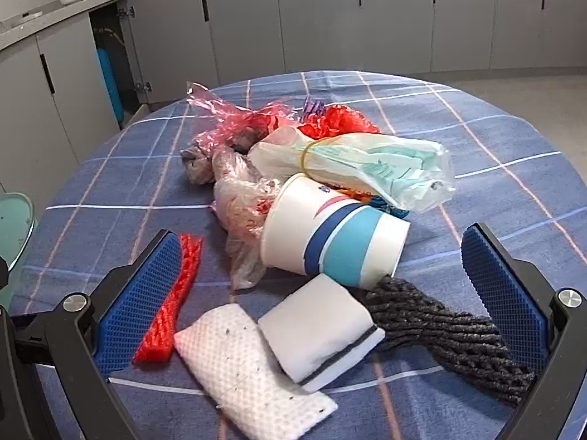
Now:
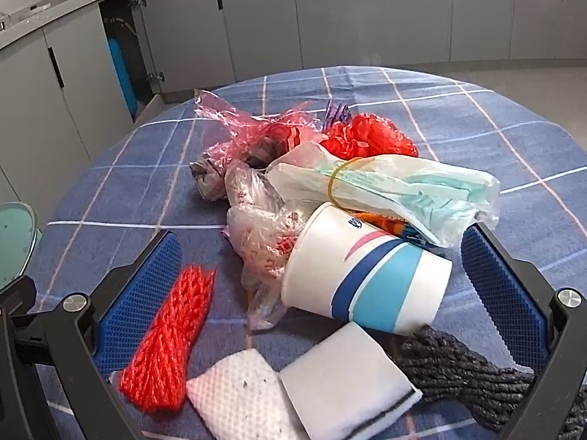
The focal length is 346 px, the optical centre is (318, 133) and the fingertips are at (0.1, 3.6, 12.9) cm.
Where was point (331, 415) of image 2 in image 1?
[302, 345]
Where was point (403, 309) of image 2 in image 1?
[366, 261]
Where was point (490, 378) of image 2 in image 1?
[447, 320]
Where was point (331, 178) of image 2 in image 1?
[304, 152]
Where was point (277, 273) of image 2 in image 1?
[257, 232]
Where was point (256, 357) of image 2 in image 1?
[237, 310]
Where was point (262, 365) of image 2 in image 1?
[243, 316]
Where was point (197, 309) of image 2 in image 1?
[186, 271]
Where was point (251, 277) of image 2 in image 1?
[234, 242]
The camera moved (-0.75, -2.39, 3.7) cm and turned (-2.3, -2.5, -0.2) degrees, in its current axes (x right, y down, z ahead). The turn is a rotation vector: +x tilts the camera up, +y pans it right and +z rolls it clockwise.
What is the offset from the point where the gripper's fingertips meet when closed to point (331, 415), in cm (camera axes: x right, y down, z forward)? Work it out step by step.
Match in image 1: (302, 345)
Lens distortion: too large to triangulate
Depth by eye ≈ 11.3 cm
Right of the camera ≈ 0.6 cm
Down from the camera ≈ 12.4 cm
From the fingertips = (right, down, depth) − fingertips = (0.6, 12.4, 11.3) − (0.1, 3.6, 12.9) = (0.5, 8.8, -1.6) cm
Would closing now pinch that exact spot? no
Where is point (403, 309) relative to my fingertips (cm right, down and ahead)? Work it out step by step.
Match in image 1: (366, 261)
Lens distortion: too large to triangulate
Depth by eye ≈ 16.0 cm
Right of the camera ≈ 4.5 cm
Down from the camera ≈ 9.3 cm
From the fingertips = (right, down, depth) − fingertips = (4.5, 9.3, 16.0) − (0.1, 3.6, 12.9) = (4.4, 5.7, 3.1) cm
Would closing now pinch that exact spot? no
